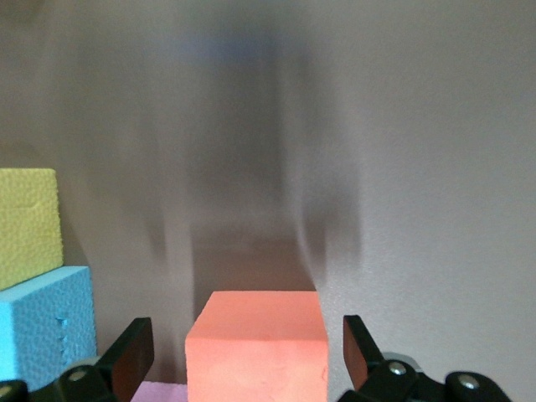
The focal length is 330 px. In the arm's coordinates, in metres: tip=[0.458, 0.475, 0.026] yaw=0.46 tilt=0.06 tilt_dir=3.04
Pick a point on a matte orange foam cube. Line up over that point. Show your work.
Matte orange foam cube: at (257, 345)
Where the gripper would land: (248, 320)
Error right in the image ≈ 0.008 m
Error up in the image ≈ 0.004 m
Image right, in the arm's axes = (cos(yaw), sin(yaw)) = (cos(0.46), sin(0.46)) = (0.896, 0.444)
Image up, in the arm's axes = (-sin(yaw), cos(yaw)) = (-0.444, 0.896)
Move = error right · image right + error up · image up = 0.008 · (0.896, 0.444) + 0.004 · (-0.444, 0.896) = (0.005, 0.007) m
Target = tip + move = (0.458, 0.475) + (0.005, 0.007) = (0.463, 0.482) m
Distance to move = √(0.005² + 0.007²) = 0.009 m
Already lined up (within 0.02 m)? 0.009 < 0.02, so yes
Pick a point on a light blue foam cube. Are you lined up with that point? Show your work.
Light blue foam cube: at (45, 322)
Where the gripper would land: (248, 320)
Error right in the image ≈ -0.104 m
Error up in the image ≈ -0.001 m
Image right, in the arm's axes = (cos(yaw), sin(yaw)) = (cos(0.46), sin(0.46)) = (0.896, 0.444)
Image up, in the arm's axes = (-sin(yaw), cos(yaw)) = (-0.444, 0.896)
Move = error right · image right + error up · image up = -0.104 · (0.896, 0.444) + (-0.001) · (-0.444, 0.896) = (-0.093, -0.047) m
Target = tip + move = (0.458, 0.475) + (-0.093, -0.047) = (0.365, 0.428) m
Distance to move = √((-0.093)² + (-0.047)²) = 0.104 m
Lined up (within 0.02 m)? 0.104 ≥ 0.02, so no
